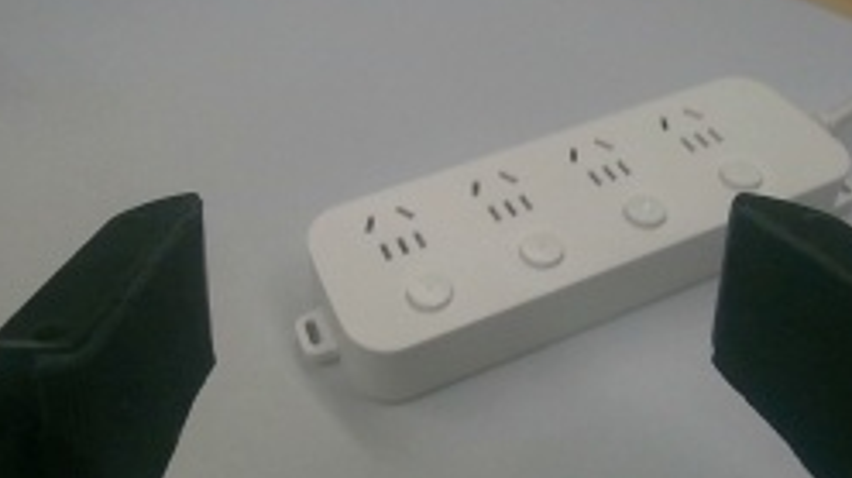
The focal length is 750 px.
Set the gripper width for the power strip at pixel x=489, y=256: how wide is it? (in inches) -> 2.8in
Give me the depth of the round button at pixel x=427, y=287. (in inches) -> 9.6in
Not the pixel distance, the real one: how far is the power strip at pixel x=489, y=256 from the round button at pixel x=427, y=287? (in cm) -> 2.5cm
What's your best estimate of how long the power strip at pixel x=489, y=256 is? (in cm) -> 21.4cm
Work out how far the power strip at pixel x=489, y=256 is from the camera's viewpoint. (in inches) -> 10.0in
